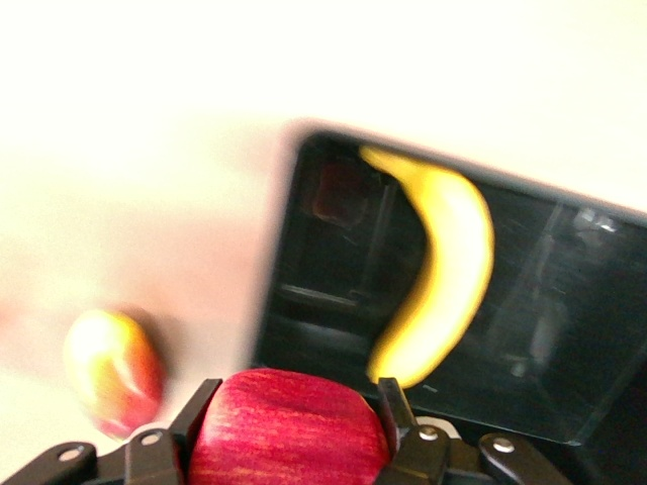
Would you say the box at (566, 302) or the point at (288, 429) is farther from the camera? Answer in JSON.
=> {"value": "box"}
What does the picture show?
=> A gripper holds a red fruit near a black tray with a banana in it, while a red and yellow fruit lies on the pale surface to the left.
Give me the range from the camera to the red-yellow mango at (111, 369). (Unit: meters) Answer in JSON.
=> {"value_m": 0.309}
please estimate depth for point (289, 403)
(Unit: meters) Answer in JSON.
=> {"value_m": 0.118}
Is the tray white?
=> No, it's black.
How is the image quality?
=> Bright, overexposed and somewhat blurry.
